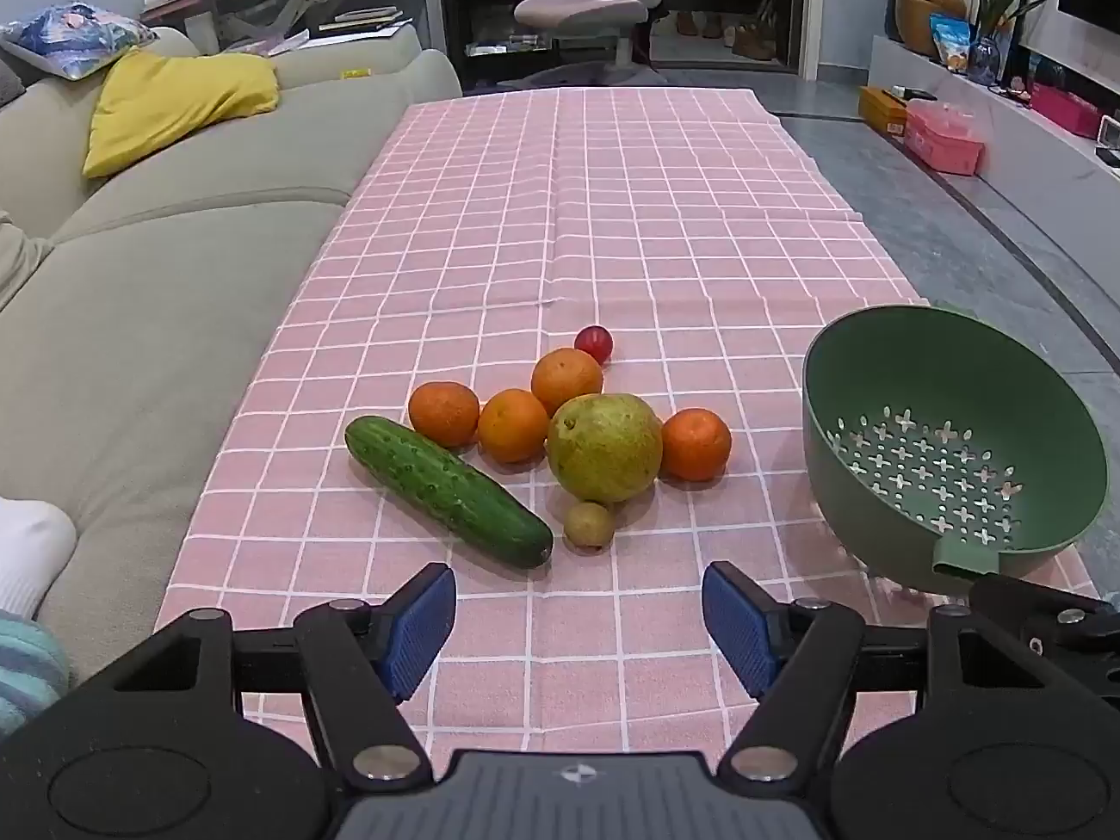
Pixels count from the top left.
Side to side, the width of the cucumber at (404,460) is about 3.5 centimeters.
The pink box at (940,133) lies at roughly 168.1 centimeters from the camera.
Of the two, the cucumber at (404,460) and the pink checked cloth at (671,219), the one nearest the camera is the cucumber.
